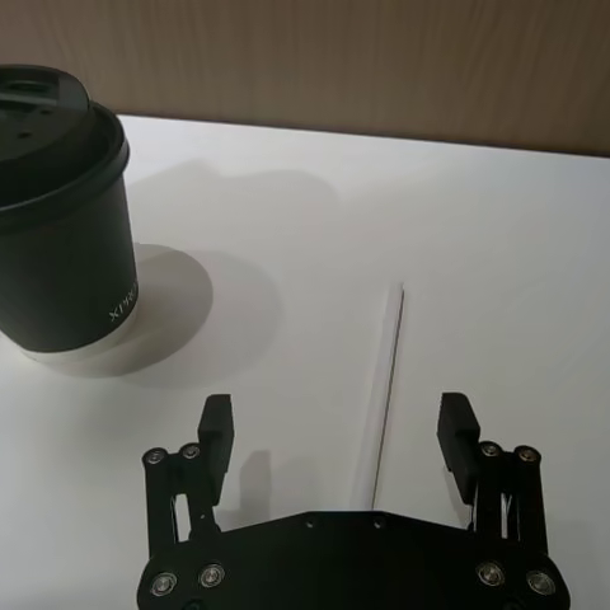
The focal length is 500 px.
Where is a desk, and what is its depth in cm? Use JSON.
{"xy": [569, 243], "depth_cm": 30.9}
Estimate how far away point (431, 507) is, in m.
0.190
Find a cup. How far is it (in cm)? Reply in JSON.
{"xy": [24, 216], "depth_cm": 16.4}
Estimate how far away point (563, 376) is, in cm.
23.7
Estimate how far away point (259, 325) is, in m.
0.255
